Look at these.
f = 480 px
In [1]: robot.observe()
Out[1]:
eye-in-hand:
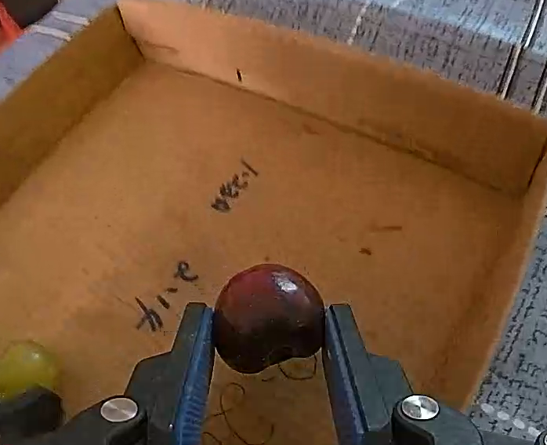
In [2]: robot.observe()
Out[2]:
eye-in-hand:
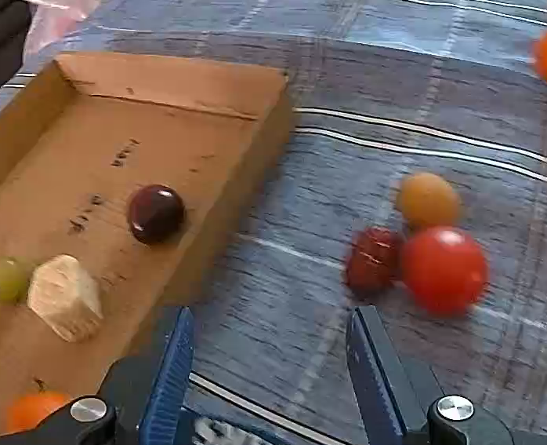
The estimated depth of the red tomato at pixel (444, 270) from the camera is 16.8 cm.
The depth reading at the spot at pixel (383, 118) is 24.8 cm.
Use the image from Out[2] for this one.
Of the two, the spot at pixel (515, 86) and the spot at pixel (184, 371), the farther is the spot at pixel (515, 86).
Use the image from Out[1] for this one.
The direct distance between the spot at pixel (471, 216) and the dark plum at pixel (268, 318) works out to 8.2 cm.
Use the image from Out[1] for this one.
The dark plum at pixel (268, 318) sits 11.5 cm from the camera.
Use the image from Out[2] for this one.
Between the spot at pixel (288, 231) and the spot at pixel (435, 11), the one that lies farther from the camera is the spot at pixel (435, 11).
